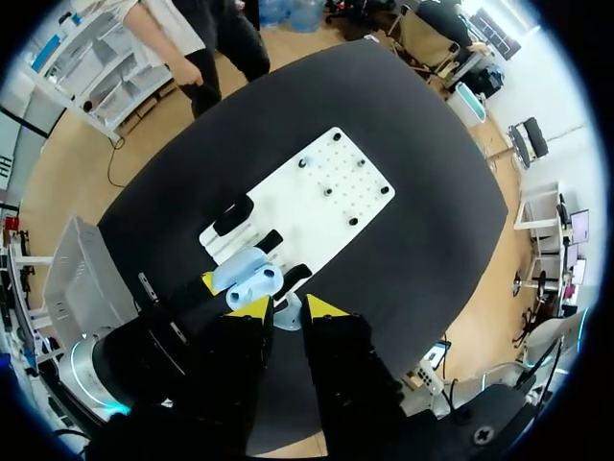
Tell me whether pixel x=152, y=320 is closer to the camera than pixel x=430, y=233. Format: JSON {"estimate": true}
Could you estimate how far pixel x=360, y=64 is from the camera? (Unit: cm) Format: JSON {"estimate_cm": 35.4}
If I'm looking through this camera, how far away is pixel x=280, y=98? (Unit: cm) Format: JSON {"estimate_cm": 33.0}
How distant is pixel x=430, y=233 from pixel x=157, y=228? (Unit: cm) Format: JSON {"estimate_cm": 49.5}
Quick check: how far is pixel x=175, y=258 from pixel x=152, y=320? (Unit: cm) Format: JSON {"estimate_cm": 18.0}
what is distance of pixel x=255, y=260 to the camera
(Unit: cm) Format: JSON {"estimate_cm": 14.4}
